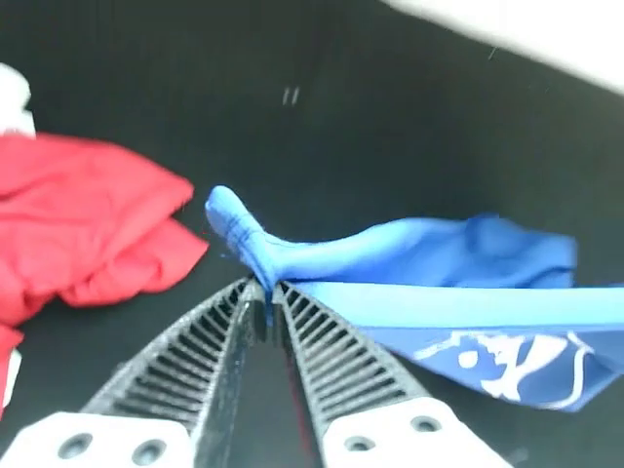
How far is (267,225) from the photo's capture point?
45.7 cm

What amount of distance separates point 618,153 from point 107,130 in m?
0.53

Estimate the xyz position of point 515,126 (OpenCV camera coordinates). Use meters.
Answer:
(0.209, -0.113, 0.453)

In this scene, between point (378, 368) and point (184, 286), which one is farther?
point (184, 286)

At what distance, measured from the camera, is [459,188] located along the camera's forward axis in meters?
0.43

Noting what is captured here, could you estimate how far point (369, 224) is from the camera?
43.4 centimetres

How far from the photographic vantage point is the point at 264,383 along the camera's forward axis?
383 millimetres

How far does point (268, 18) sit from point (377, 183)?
31.8cm

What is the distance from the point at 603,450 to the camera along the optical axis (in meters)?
0.32

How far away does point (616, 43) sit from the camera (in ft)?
1.53

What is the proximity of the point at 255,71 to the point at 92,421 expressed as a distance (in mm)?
548

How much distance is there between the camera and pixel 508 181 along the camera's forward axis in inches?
16.70

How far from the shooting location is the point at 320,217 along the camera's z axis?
1.470 feet

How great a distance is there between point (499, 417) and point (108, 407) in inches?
13.18

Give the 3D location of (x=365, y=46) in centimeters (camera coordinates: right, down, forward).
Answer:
(6.7, -23.8, 55.5)

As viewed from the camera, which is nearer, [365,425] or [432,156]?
[365,425]
